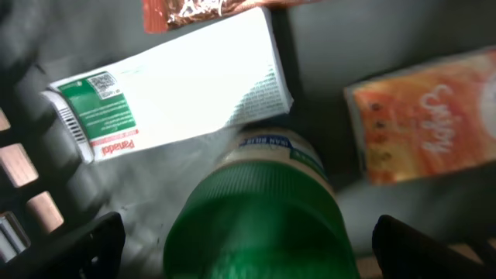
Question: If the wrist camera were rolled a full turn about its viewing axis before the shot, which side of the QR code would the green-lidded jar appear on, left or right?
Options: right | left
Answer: right

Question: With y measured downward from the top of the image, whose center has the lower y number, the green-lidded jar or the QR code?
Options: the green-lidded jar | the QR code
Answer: the QR code

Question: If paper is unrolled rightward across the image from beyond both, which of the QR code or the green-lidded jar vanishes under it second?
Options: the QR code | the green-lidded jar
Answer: the green-lidded jar

